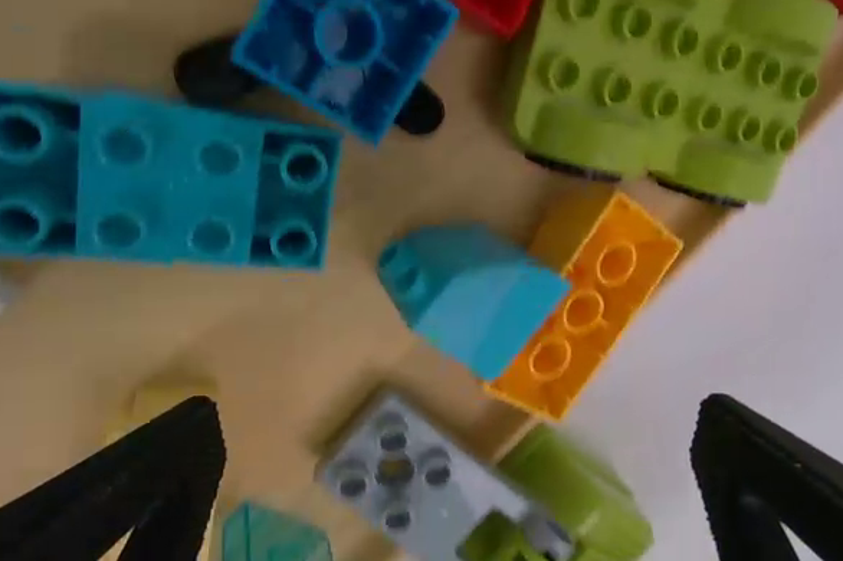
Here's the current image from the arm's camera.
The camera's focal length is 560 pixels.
1. Left or right of the gripper: the orange brick?
Right
2. how far sideways is the light-blue sloped block from the tool tip
Right by 0.004 m
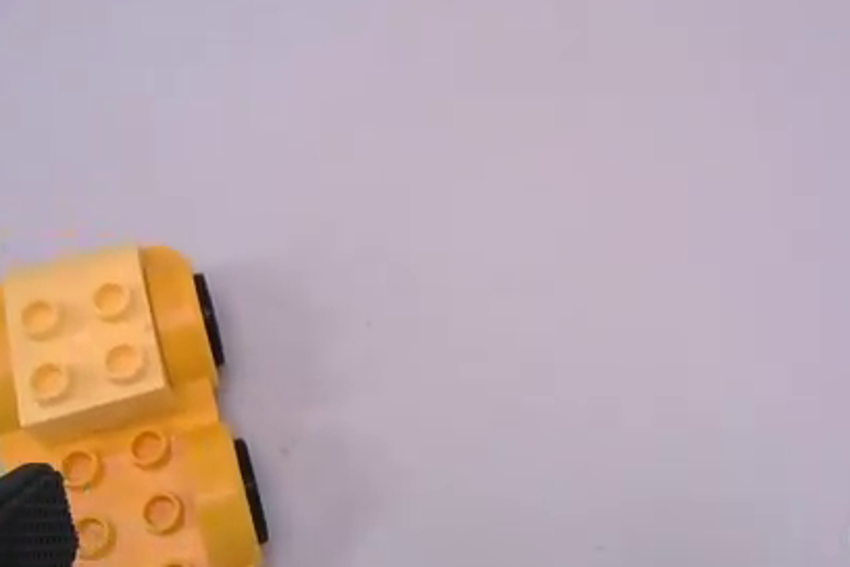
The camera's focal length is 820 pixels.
3. Left or right of the gripper: the pale yellow block at 86,336?
Left
